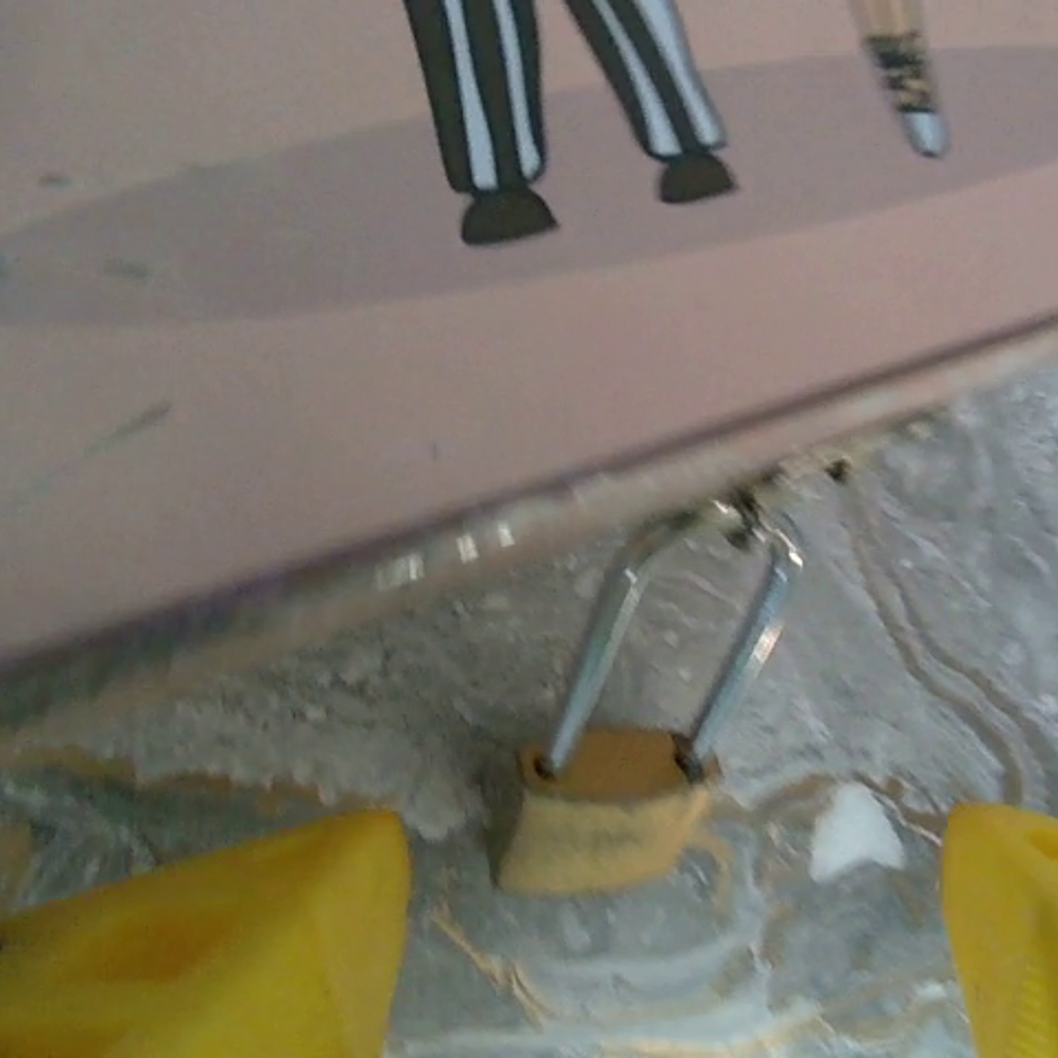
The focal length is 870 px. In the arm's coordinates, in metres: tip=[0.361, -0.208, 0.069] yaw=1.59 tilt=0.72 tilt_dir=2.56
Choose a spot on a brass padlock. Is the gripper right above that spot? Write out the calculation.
Brass padlock: pixel (598, 805)
Going straight down, the gripper lands at: (584, 813)
Error right in the image ≈ 0.001 m
Error up in the image ≈ 0.001 m
Image right, in the arm's axes = (cos(yaw), sin(yaw)) = (cos(1.59), sin(1.59)) = (-0.019, 1.000)
Image up, in the arm's axes = (-sin(yaw), cos(yaw)) = (-1.000, -0.019)
Move = error right × image right + error up × image up = 0.001 × (-0.019, 1.000) + 0.001 × (-1.000, -0.019) = (-0.001, 0.001) m
New position = tip + move = (0.361, -0.208) + (-0.001, 0.001) = (0.360, -0.207) m
Length of the move = √((-0.001)² + 0.001²) = 0.001 m
Lined up (within 0.02 m)? 0.001 < 0.02, so yes
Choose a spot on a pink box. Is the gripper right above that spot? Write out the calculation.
Pink box: pixel (494, 331)
Going straight down, the gripper lands at: (584, 813)
Error right in the image ≈ -0.029 m
Error up in the image ≈ 0.043 m
Image right, in the arm's axes = (cos(yaw), sin(yaw)) = (cos(1.59), sin(1.59)) = (-0.019, 1.000)
Image up, in the arm's axes = (-sin(yaw), cos(yaw)) = (-1.000, -0.019)
Move = error right × image right + error up × image up = -0.029 × (-0.019, 1.000) + 0.043 × (-1.000, -0.019) = (-0.042, -0.030) m
New position = tip + move = (0.361, -0.208) + (-0.042, -0.030) = (0.319, -0.238) m
Length of the move = √((-0.042)² + (-0.030)²) = 0.052 m
Lined up (within 0.02 m)? 0.052 ≥ 0.02, so no
